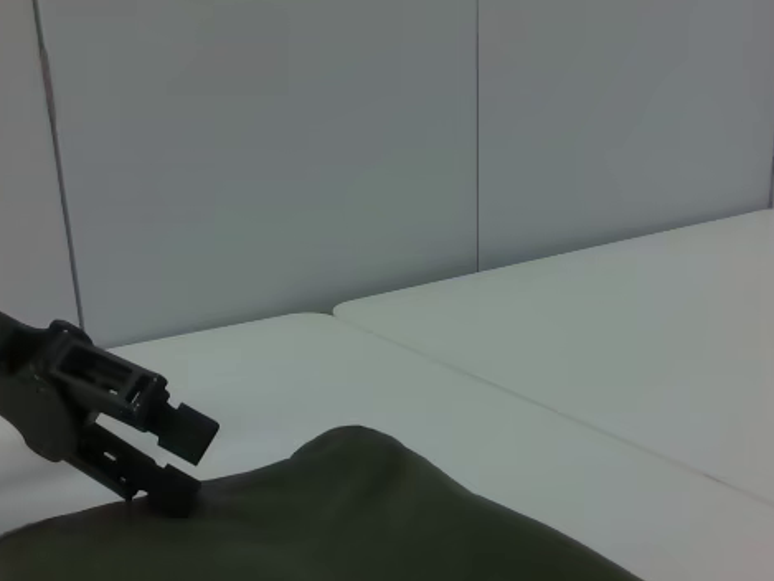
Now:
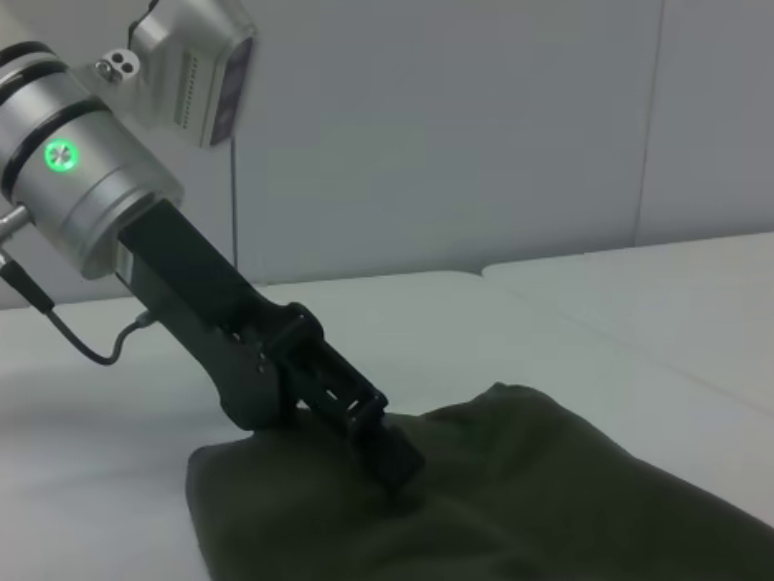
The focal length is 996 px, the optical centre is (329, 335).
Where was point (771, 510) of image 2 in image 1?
[592, 530]
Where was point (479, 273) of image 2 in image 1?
[330, 312]
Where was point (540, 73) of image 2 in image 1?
[365, 114]
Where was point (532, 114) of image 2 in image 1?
[362, 154]
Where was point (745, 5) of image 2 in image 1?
[553, 35]
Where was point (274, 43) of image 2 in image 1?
[94, 106]
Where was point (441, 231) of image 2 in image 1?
[287, 275]
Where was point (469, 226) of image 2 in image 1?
[314, 268]
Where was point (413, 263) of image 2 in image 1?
[262, 309]
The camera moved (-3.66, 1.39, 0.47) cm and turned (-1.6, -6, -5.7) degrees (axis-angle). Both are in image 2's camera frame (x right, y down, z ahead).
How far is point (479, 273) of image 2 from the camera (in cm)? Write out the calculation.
In image 1: (330, 312)
Lens distortion: small
Without the rotation = (330, 312) rotated by (1.6, 6, 5.7) degrees = (438, 289)
Parallax in x = 438 - 479 = -41 px
Pixels from centre = 438 - 329 = 109 px
Depth = (focal length × move right - pixels from centre × move ahead) / parallax = (996 × (-3.66) - 109 × 0.47) / (-41) = (-3645.36 - 51.23) / (-41) = -3696.59 / (-41) = 90.2 cm
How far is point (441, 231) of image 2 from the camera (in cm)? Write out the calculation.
In image 1: (287, 275)
Lens distortion: small
Without the rotation = (287, 275) rotated by (1.6, 6, 5.7) degrees = (399, 248)
Parallax in x = 399 - 441 = -42 px
Pixels from centre = 399 - 329 = 70 px
Depth = (focal length × move right - pixels from centre × move ahead) / parallax = (996 × (-3.66) - 70 × 0.47) / (-42) = (-3645.36 - 32.9) / (-42) = -3678.26 / (-42) = 87.6 cm
